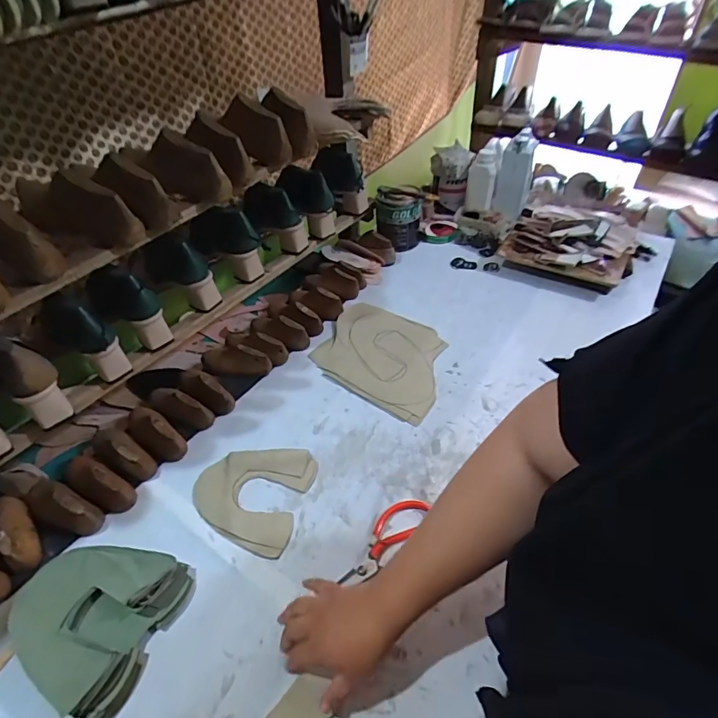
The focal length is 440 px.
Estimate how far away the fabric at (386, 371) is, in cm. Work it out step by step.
Opposite edges: (321, 343), (432, 407)
True size ~ 24.5 cm
Size in pixels = sqrt((432 - 321)**2 + (407 - 343)**2) = 128 px
Distance from the camera = focal length * true size / size in pixels = 440 * 24.5 / 128 = 84.2 cm
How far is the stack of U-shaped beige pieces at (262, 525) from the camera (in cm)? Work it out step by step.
Opposite edges: (194, 484), (312, 483)
True size ~ 17.9 cm
Size in pixels = sqrt((312 - 194)**2 + (484 - 483)**2) = 118 px
Distance from the camera = focal length * true size / size in pixels = 440 * 17.9 / 118 = 66.7 cm
